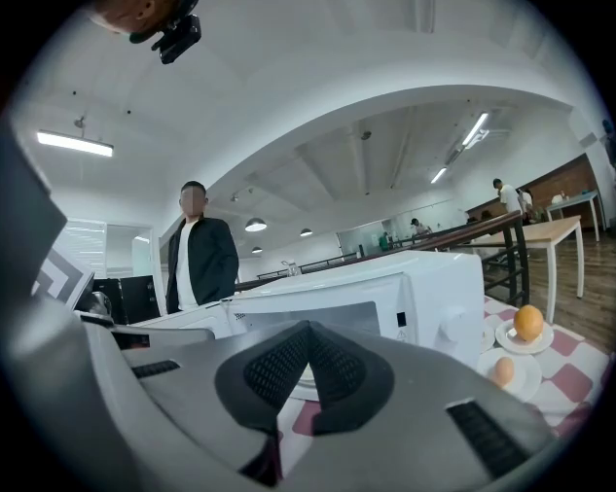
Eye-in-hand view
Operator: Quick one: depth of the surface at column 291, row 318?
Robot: Maybe 47.4 centimetres.
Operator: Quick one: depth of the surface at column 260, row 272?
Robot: Maybe 452.1 centimetres.
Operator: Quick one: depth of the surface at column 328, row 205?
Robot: Maybe 459.6 centimetres.
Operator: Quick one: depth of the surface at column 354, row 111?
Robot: Maybe 92.1 centimetres.
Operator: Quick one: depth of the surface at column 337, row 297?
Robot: Maybe 19.7 centimetres.
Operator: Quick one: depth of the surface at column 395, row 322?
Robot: Maybe 16.7 centimetres.
